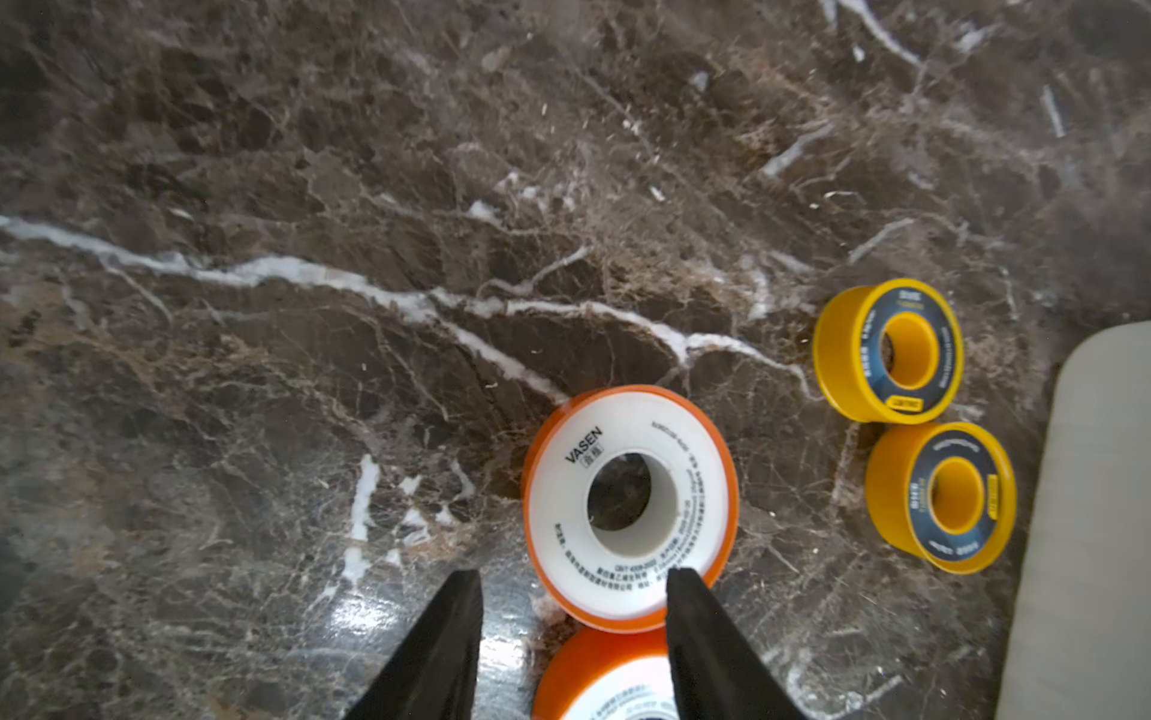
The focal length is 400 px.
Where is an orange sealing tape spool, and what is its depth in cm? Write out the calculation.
Pixel: (601, 571)
Endpoints: (525, 516), (737, 502)
Size in the image = sqrt((737 - 525)^2 + (516 - 502)^2) = 212 px
Actual size ≈ 7.2 cm
Depth = focal length * actual size / size in the image = 400 * 7.2 / 212 = 13.6 cm
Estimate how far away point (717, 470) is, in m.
0.14
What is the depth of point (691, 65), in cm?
16.7
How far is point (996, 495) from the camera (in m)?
0.17
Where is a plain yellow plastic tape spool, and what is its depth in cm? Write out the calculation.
Pixel: (901, 311)
Endpoints: (815, 363), (962, 344)
Size in the image = sqrt((962 - 815)^2 + (363 - 344)^2) = 148 px
Actual size ≈ 5.9 cm
Depth = focal length * actual size / size in the image = 400 * 5.9 / 148 = 15.9 cm
